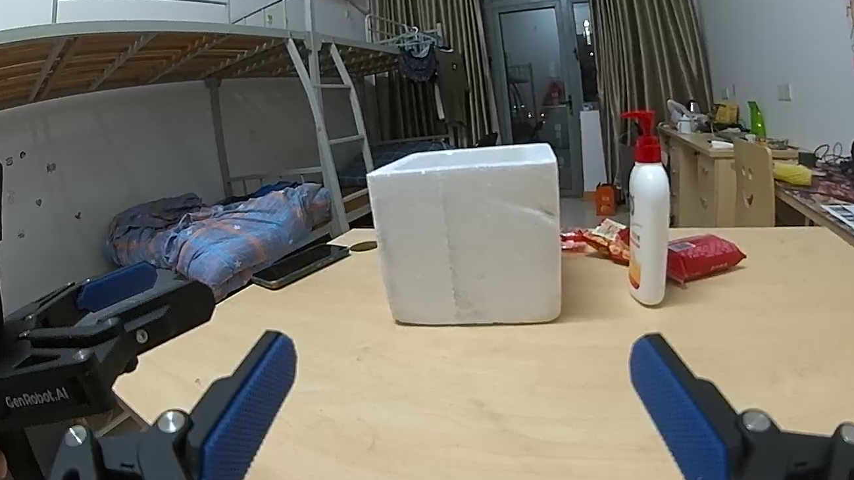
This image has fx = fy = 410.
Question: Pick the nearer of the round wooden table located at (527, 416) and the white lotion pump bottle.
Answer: The round wooden table.

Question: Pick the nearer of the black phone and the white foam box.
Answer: The white foam box.

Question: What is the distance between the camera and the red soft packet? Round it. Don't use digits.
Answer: Sixteen inches.

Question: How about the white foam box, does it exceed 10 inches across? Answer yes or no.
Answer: No.

